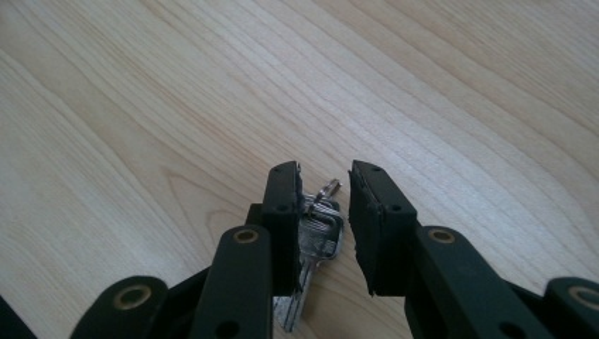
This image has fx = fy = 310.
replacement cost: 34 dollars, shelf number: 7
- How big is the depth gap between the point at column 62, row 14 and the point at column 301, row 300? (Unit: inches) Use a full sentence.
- The point at column 62, row 14 is farther from the camera than the point at column 301, row 300 by 1.4in.
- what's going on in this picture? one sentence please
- a black two-fingered gripper is open around some silver keys on a ring, lying on a light wood-grain surface.
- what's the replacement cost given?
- the replacement cost is 34 dollars.
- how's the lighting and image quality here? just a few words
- soft, slightly dim, a bit grainy
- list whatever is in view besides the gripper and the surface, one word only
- keys
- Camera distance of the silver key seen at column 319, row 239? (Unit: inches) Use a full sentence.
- From the lens, the silver key seen at column 319, row 239 is about 4.4in away.
